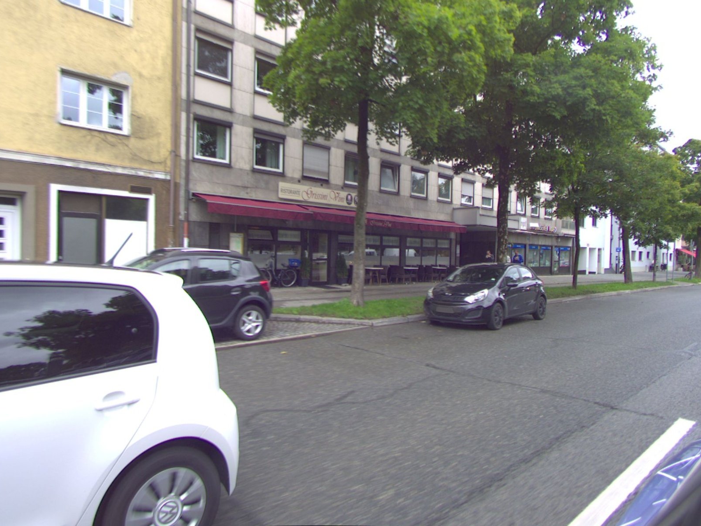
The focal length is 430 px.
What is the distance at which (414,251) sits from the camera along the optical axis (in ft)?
86.6

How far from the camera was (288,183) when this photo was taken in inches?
646

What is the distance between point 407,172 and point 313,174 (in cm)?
607

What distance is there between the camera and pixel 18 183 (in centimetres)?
1047

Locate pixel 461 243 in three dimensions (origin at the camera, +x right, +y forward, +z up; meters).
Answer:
(6.91, 27.84, 1.16)

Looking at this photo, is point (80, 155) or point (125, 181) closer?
point (80, 155)

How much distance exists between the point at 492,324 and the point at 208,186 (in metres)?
9.71

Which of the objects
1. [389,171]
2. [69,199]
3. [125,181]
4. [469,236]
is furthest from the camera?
[469,236]

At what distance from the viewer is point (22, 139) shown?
415 inches

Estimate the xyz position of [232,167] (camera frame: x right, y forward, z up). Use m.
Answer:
(-4.07, 14.75, 3.18)

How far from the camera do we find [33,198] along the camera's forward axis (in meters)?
10.7

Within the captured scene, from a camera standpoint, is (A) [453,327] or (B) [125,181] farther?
(B) [125,181]

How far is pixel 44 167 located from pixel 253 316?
7.69 metres

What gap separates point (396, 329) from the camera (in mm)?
9517

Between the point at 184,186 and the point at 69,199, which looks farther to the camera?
the point at 184,186

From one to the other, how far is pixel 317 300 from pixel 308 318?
2.82 metres

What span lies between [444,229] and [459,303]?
12.8m

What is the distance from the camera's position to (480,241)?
94.9ft

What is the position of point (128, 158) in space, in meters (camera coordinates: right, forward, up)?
(-6.52, 12.35, 2.95)

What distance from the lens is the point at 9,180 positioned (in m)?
10.3

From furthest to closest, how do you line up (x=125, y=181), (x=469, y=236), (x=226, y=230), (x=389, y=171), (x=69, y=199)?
(x=469, y=236)
(x=389, y=171)
(x=226, y=230)
(x=125, y=181)
(x=69, y=199)

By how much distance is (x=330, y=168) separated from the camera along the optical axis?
1792 cm

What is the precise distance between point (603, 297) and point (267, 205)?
14.5m
